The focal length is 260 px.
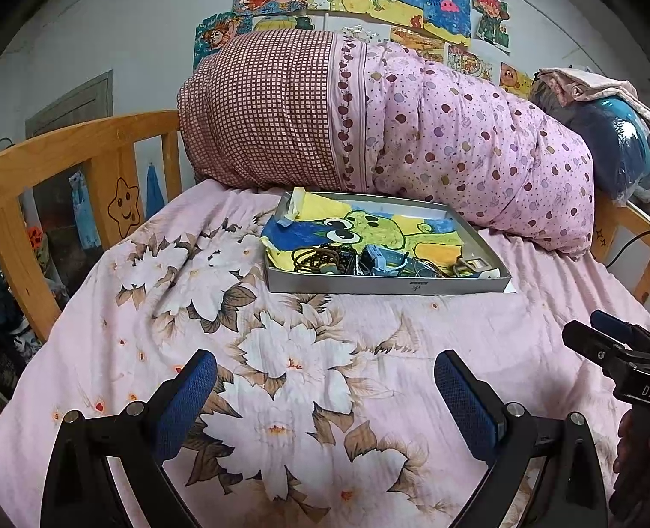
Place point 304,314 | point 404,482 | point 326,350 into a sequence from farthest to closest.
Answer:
point 304,314 → point 326,350 → point 404,482

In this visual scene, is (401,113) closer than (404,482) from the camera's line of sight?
No

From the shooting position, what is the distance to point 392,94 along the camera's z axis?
0.399 meters

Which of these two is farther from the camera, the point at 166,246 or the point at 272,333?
the point at 166,246

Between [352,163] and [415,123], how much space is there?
15.1 cm

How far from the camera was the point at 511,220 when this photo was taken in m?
0.467

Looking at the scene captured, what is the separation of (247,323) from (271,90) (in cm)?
41.6

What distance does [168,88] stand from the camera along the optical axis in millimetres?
798

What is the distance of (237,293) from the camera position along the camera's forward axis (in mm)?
265

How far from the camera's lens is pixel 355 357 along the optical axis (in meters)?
0.231

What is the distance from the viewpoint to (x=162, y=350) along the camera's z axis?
0.201 m

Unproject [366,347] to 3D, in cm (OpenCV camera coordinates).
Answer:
(4.0, 8.0, 24.2)

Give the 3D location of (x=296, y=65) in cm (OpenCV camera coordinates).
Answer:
(-5.4, -37.9, 39.5)

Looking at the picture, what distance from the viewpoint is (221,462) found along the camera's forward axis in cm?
13.4

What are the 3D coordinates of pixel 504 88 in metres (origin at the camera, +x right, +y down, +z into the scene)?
(0.897, -0.901, 0.866)

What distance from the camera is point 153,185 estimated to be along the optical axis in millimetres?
1017

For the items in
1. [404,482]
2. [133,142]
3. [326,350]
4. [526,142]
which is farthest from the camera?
[526,142]

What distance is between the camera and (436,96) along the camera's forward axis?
1.288 ft

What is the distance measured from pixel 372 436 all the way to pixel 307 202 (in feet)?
1.328

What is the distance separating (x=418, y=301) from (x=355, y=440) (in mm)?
194

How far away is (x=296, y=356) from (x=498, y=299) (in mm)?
293

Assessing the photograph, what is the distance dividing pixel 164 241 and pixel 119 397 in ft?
0.868

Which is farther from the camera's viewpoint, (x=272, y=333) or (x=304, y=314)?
(x=304, y=314)
